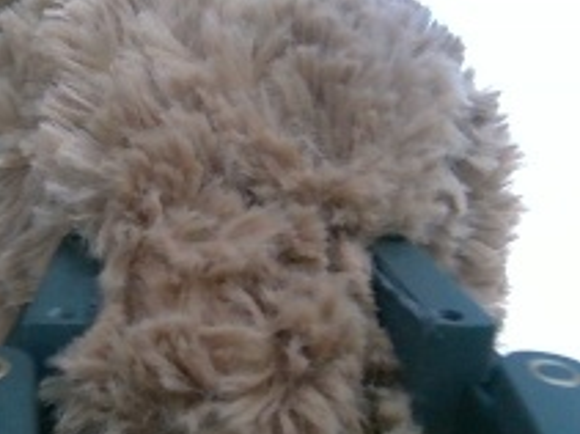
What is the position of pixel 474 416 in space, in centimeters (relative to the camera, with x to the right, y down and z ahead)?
(2.1, 2.4, 7.5)

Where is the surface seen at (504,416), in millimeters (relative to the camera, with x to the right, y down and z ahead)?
(23, 22, 70)

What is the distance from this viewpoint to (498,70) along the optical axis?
0.465 meters

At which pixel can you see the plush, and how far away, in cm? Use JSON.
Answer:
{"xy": [218, 141], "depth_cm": 8.2}

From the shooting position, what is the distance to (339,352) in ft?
0.248

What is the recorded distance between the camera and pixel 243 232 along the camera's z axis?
7.8cm

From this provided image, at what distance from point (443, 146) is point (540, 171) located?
26.3 cm

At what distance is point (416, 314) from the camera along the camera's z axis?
0.075m

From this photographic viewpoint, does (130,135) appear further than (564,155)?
No

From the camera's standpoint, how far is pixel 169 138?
8.0 cm

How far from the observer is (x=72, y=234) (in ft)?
0.266

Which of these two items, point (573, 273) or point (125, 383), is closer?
point (125, 383)

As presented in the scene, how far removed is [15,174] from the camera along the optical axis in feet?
0.282

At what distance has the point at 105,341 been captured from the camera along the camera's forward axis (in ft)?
0.221

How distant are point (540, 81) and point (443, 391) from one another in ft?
1.420

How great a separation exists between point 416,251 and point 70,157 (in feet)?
0.163

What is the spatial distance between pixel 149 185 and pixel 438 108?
0.149ft

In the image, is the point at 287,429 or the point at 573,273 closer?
the point at 287,429
